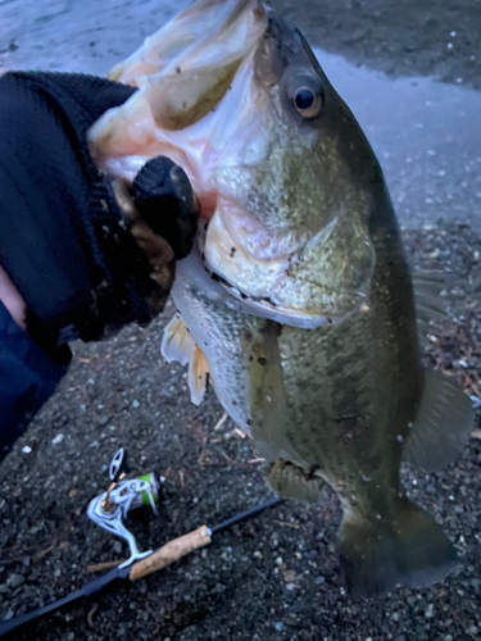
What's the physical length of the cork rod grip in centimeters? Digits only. 10.0
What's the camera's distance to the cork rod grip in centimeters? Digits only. 83.3
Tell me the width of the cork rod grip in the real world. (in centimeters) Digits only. 2.0
